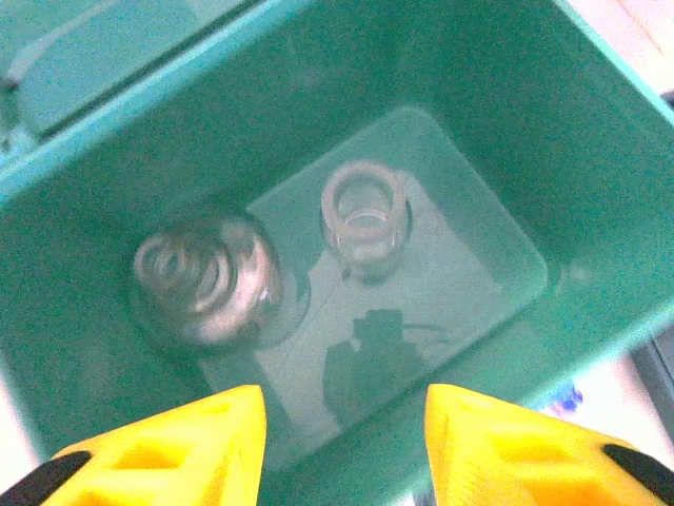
**The smooth teal plastic box seen at (506, 95) is how far from the spot at pixel (511, 406) (metres)? Leave out the unit.**
0.151

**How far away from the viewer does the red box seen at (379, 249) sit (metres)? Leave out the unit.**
Not visible.

**How long would a straight line from the spot at pixel (591, 239) to the spot at pixel (460, 345) be (metres)? Leave out the unit.**
0.087

